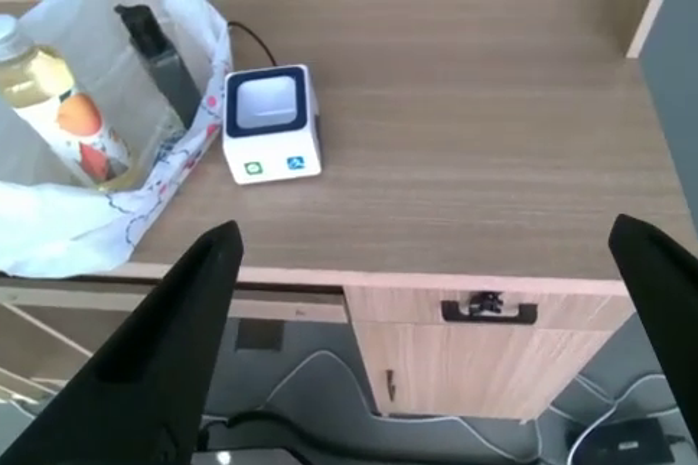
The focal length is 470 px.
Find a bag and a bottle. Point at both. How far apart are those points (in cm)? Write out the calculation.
Bag: at (43, 230), depth ≈ 44.3 cm
Bottle: at (36, 85), depth ≈ 43.6 cm
Difference in the image plane ≈ 13.4 cm
Depth difference = 44.3 - 43.6 = 0.7 cm
Straight-line distance = √(difference in the image plane² + depth difference²) = √(13.4² + 0.7²) = 13.4 cm
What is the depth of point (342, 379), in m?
1.17
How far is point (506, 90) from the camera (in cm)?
60.5
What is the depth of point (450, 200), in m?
0.51
